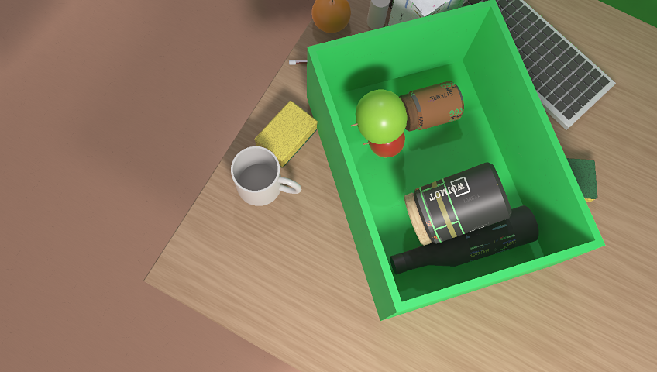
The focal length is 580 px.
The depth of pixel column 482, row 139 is one hundred centimetres.
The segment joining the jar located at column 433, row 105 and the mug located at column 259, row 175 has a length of thirty-one centimetres.
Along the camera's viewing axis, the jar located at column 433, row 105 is ninety-five centimetres out.
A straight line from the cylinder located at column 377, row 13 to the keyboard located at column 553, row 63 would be thirty-three centimetres long.
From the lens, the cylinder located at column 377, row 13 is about one hundred one centimetres away.
